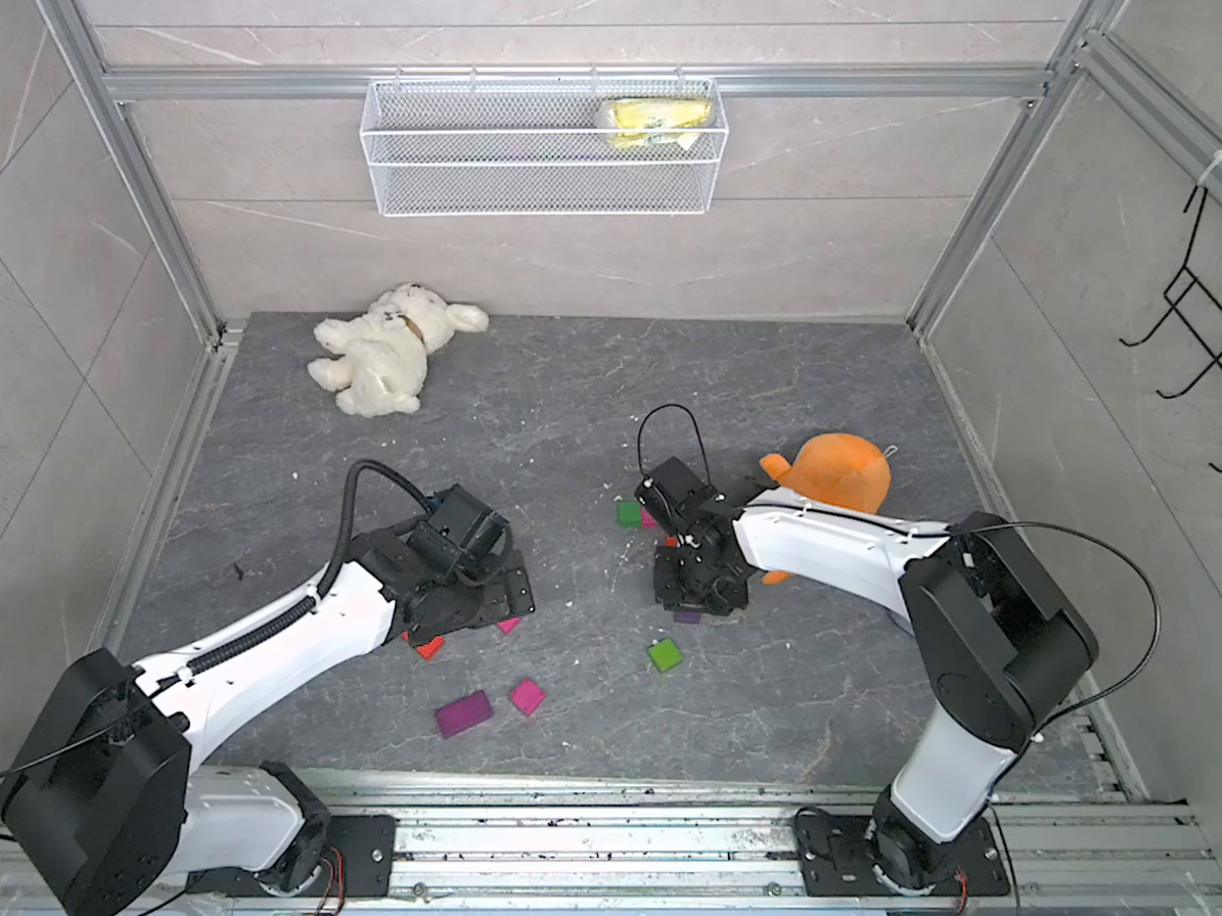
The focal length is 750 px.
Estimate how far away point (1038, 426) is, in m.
1.009
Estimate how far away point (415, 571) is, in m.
0.599
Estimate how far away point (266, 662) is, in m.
0.487
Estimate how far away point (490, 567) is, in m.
0.764
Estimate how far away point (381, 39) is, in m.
0.908
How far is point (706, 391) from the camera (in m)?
1.144
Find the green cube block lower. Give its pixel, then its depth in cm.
(667, 655), 87.7 cm
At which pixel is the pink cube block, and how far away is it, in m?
(529, 697), 0.848 m
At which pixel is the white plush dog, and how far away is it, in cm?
(377, 371), 104.4 cm
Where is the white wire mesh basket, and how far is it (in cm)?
(593, 146), 91.5 cm
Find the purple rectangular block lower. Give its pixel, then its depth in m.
(459, 716), 0.837 m
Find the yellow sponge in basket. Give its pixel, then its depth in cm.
(630, 123), 87.0 cm
